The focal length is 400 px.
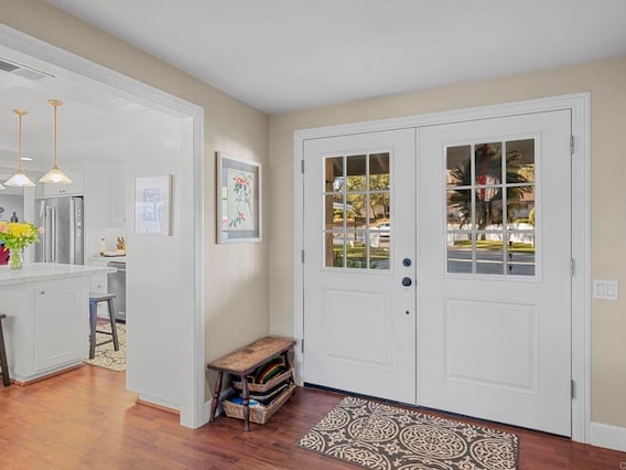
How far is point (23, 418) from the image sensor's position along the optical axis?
2.81 m

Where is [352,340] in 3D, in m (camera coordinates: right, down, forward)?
(0.32, 0.86, 3.30)

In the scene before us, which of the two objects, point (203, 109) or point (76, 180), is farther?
point (76, 180)

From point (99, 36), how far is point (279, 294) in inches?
92.3

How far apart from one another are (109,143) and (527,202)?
4862mm

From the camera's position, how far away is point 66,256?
21.7ft

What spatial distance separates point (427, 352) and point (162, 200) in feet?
7.52

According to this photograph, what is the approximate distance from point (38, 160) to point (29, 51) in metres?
5.43

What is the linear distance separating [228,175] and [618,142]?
8.51ft

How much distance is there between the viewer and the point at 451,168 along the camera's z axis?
296 cm

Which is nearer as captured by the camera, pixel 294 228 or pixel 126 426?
pixel 126 426

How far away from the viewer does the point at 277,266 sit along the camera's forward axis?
3621 millimetres

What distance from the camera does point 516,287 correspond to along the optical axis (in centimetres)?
278

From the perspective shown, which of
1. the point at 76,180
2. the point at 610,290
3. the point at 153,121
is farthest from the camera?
the point at 76,180

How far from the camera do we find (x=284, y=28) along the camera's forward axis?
6.91ft

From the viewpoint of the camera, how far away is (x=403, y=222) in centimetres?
310

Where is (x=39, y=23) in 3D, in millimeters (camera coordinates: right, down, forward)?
(-1257, -968, 1799)

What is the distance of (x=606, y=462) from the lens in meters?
2.38

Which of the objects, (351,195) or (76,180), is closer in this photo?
(351,195)

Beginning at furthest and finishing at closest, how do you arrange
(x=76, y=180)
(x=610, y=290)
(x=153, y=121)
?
1. (x=76, y=180)
2. (x=153, y=121)
3. (x=610, y=290)

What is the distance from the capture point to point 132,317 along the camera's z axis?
3179 mm

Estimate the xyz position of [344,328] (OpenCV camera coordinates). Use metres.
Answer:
(0.26, 0.77, 3.33)

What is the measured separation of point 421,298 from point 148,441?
212 centimetres
